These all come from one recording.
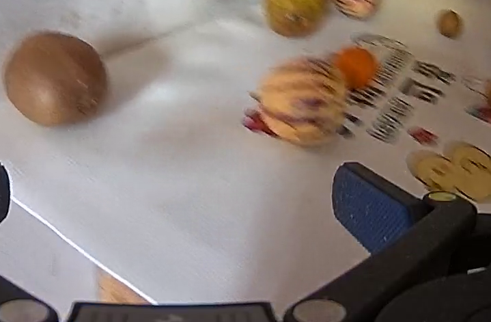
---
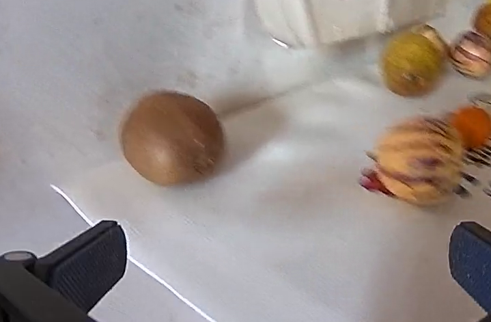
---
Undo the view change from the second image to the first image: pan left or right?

left

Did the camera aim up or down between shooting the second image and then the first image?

down

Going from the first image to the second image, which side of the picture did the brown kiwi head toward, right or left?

right

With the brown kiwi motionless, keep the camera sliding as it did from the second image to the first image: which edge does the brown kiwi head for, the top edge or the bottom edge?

the top edge

